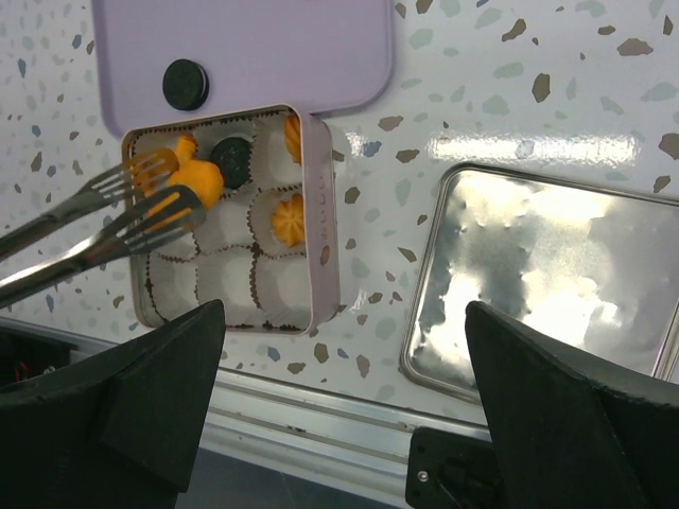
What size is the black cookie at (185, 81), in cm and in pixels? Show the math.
Real span ≈ 4.7 cm
Endpoints: (185, 59), (185, 110)
Span in pixels = 110 - 59 = 51 px
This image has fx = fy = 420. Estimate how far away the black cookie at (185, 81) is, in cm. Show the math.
Distance from the camera = focal length × real span / span in pixels = 420 × 4.7 / 51 = 38.7 cm
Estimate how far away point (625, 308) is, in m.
0.300
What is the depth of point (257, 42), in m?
0.373
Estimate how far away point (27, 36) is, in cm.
46.9
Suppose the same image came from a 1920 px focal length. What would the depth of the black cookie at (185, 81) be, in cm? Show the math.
Distance from the camera = focal length × real span / span in pixels = 1920 × 4.7 / 51 = 176.9 cm
